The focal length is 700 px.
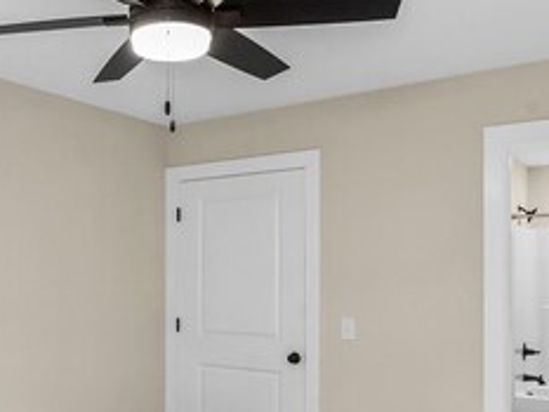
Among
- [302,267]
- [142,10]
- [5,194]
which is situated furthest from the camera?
[302,267]

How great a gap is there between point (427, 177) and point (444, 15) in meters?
1.07

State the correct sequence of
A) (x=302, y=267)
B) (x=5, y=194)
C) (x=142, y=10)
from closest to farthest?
(x=142, y=10) < (x=5, y=194) < (x=302, y=267)

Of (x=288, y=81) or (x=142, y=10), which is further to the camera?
(x=288, y=81)

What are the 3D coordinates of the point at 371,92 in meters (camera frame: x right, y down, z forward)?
(0.48, -0.60, 4.04)

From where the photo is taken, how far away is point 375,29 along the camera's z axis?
10.1 feet

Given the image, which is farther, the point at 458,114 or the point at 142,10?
the point at 458,114

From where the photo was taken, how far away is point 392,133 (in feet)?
13.0

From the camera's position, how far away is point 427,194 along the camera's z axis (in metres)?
3.85

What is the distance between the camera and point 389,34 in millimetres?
3161

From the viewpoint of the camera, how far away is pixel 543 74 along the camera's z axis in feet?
11.9

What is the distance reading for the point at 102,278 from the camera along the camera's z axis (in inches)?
160

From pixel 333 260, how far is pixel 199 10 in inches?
90.3

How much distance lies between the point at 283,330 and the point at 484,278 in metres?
1.16

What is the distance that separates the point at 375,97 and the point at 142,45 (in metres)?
2.17

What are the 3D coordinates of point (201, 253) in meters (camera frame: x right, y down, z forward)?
(-0.49, 0.31, 4.52)

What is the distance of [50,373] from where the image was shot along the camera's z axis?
364cm

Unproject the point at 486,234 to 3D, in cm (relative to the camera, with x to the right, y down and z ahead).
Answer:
(99, 15, 367)

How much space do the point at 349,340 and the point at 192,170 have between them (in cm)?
148

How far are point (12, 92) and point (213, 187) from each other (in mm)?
1452

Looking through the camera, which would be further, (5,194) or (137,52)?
(5,194)

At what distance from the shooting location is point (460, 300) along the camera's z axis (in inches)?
146

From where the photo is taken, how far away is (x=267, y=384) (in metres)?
4.24
